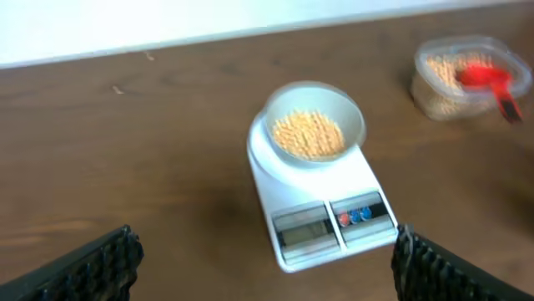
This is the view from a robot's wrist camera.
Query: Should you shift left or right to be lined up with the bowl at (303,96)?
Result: Right
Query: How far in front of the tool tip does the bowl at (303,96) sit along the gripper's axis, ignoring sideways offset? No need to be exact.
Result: 0.29 metres
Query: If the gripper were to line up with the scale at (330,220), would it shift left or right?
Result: Right
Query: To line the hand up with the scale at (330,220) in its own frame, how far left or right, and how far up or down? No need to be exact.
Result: Right: 0.07 metres, down: 0.15 metres
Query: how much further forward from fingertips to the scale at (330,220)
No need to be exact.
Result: 0.19 metres
